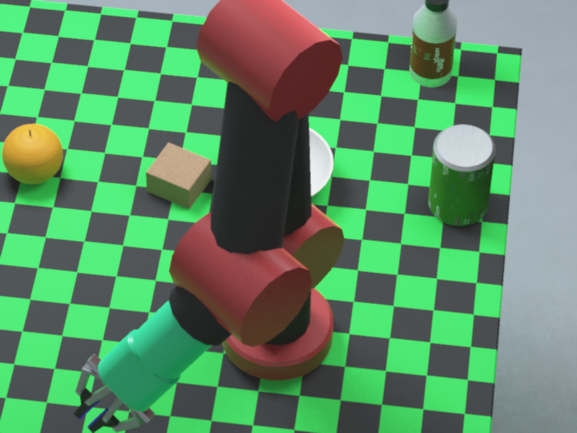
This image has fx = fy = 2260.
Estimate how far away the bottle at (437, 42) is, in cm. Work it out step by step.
Actual size ≈ 5.4 cm
Edges: (412, 41), (454, 44)
Size in pixels = √((454 − 412)² + (44 − 41)²) = 42 px
Depth = focal length × actual size ÷ size in pixels = 2260 × 5.4 ÷ 42 = 290.6 cm
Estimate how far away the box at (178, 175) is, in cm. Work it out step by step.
Actual size ≈ 7.0 cm
Edges: (152, 164), (204, 186)
Size in pixels = √((204 − 152)² + (186 − 164)²) = 56 px
Depth = focal length × actual size ÷ size in pixels = 2260 × 7.0 ÷ 56 = 282.5 cm
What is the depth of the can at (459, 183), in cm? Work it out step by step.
Actual size ≈ 12.5 cm
Edges: (454, 224), (467, 125)
Size in pixels = √((467 − 454)² + (224 − 125)²) = 100 px
Depth = focal length × actual size ÷ size in pixels = 2260 × 12.5 ÷ 100 = 282.5 cm
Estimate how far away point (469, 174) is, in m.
2.673
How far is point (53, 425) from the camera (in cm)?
256.1
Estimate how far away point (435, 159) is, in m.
2.687
